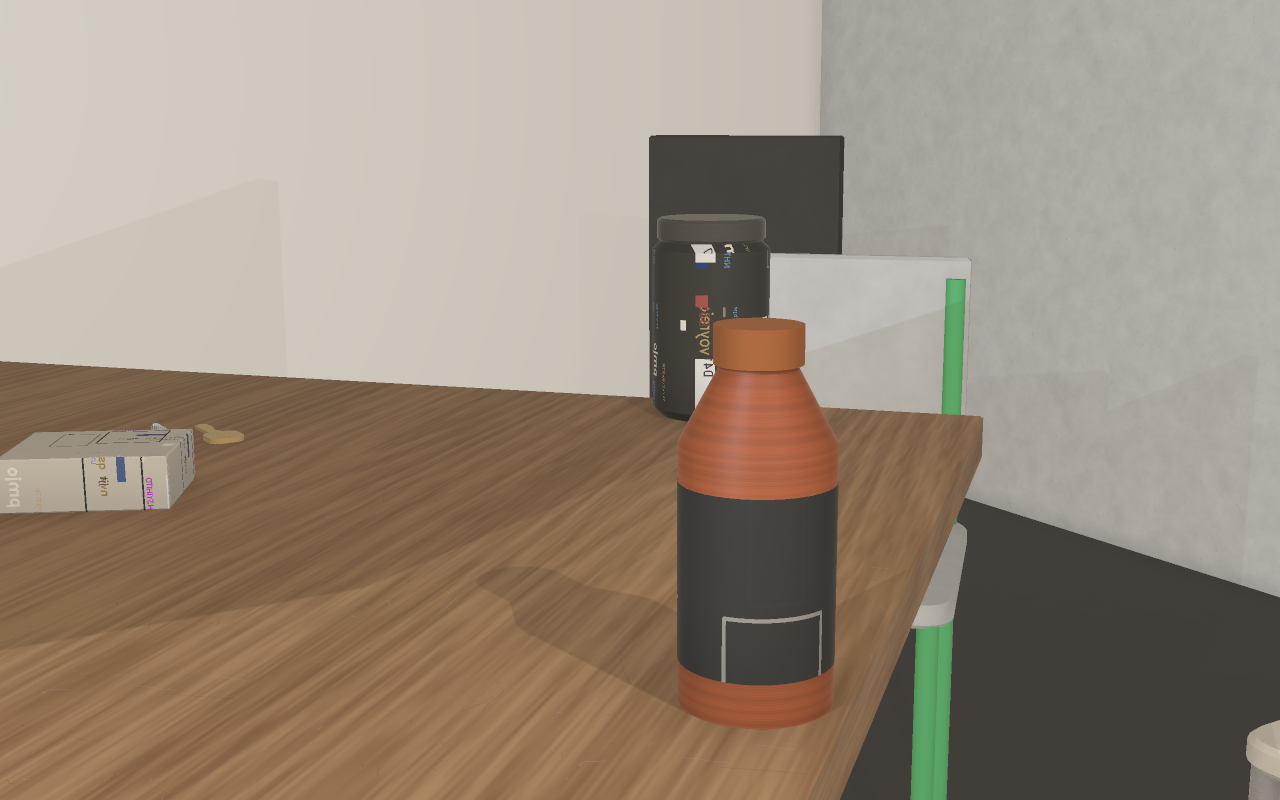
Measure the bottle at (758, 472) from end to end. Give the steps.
Real size ≈ 13.2 cm
Edges: (758, 318), (758, 728)
Size in pixels = 728 − 318 = 410 px
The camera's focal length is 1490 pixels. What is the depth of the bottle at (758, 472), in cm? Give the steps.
Depth = focal length × real size / size in pixels = 1490 × 13.2 / 410 = 48.0 cm
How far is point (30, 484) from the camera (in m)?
0.745
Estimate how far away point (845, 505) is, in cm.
75.8
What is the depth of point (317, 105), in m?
3.764
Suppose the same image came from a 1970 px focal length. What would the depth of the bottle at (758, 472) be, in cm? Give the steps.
Depth = focal length × real size / size in pixels = 1970 × 13.2 / 410 = 63.4 cm
